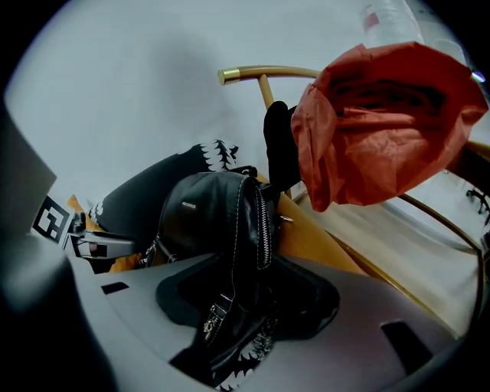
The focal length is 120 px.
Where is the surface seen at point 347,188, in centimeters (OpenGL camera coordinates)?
(8.4, 0.6, -7.8)

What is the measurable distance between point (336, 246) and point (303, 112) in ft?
0.483

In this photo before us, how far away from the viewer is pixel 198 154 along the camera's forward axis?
0.899 feet

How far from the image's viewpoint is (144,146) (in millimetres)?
260

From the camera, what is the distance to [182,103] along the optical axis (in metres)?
0.238

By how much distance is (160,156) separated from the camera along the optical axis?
0.288 metres

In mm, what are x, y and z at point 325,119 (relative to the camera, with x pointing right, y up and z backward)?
(49, 47, -56)

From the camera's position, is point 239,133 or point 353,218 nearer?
point 353,218

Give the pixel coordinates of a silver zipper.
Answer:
(264, 222)

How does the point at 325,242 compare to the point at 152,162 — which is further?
the point at 152,162

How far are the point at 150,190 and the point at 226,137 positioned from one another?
0.857 feet

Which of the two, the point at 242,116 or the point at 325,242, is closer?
the point at 325,242

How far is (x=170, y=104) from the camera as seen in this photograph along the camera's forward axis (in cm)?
23.1

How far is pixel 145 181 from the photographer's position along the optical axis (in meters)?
0.266

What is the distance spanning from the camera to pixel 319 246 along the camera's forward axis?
0.119 metres

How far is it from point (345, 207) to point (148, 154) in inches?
23.16

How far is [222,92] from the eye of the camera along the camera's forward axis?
0.252m

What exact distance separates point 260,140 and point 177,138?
250 millimetres
